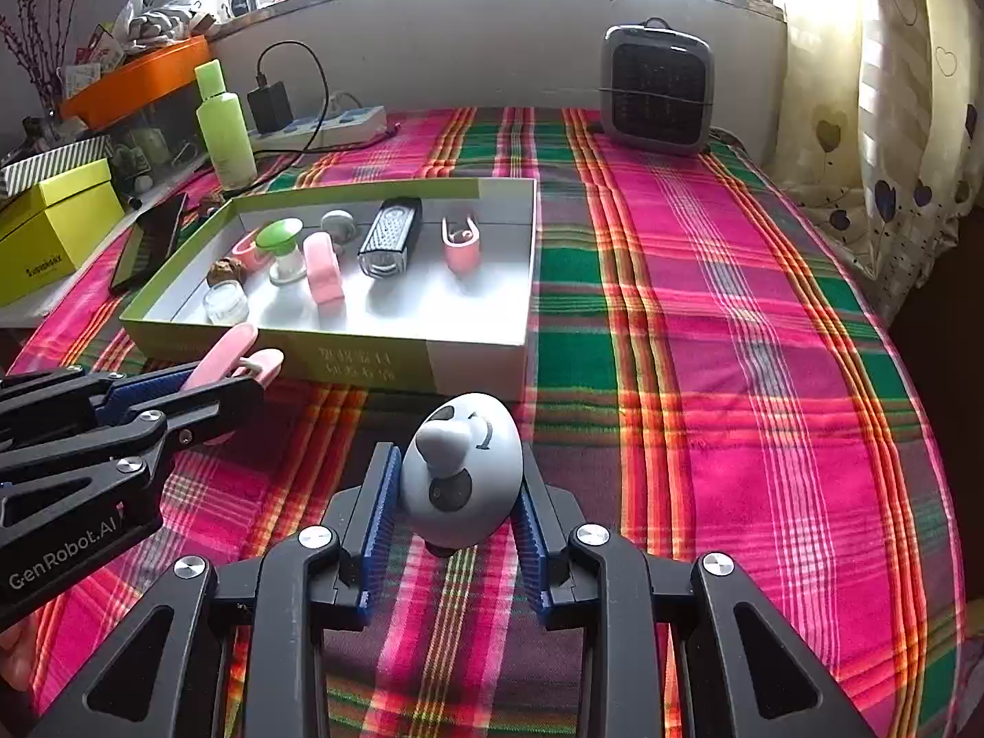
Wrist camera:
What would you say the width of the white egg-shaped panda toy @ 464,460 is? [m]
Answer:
0.037
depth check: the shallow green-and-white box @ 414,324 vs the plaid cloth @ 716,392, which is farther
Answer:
shallow green-and-white box
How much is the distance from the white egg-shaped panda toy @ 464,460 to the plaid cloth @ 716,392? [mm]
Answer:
139
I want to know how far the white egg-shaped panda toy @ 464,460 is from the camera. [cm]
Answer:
10.0
